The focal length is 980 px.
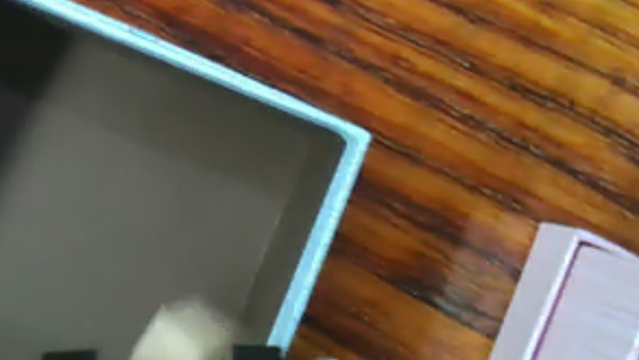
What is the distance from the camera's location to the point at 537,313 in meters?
0.331

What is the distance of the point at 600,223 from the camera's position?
365mm

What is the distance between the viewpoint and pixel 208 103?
0.332 m

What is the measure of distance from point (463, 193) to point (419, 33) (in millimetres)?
58

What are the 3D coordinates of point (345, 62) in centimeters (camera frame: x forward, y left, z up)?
(34.6, -0.9, 4.1)

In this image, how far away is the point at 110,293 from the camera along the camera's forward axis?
1.093ft

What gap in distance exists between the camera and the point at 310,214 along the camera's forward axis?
1.020ft

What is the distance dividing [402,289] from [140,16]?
0.432 ft

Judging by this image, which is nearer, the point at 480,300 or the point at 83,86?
the point at 83,86

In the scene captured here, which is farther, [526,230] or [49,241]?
[526,230]

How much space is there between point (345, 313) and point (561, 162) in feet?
0.301

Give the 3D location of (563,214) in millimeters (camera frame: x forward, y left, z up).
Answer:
(362, -84, -11)

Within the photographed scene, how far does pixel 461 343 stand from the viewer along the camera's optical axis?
0.360m

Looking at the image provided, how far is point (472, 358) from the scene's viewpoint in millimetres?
361

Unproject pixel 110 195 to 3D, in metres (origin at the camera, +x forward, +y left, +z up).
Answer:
(0.330, 0.071, -0.006)

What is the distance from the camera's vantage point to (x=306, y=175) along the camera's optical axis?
0.333 meters

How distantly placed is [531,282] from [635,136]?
0.215ft

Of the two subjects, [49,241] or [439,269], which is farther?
[439,269]

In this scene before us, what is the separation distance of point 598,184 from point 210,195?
136 mm

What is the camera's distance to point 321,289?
35.1 cm

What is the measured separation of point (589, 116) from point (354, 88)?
0.271 feet
